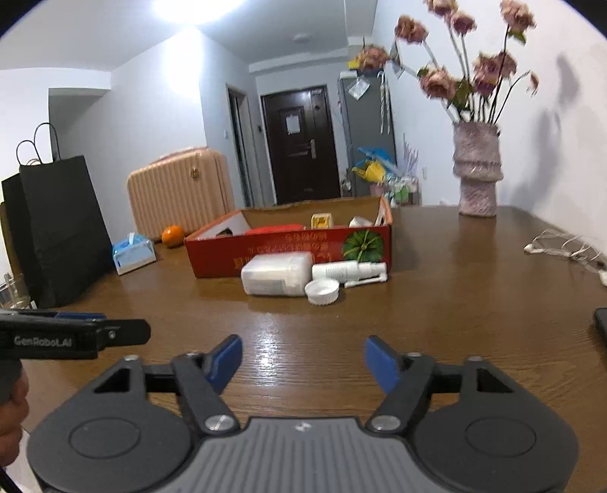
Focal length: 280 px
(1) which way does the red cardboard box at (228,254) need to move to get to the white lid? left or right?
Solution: right
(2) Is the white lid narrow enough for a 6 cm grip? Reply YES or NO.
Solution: YES
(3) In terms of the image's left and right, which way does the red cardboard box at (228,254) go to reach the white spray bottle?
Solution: right
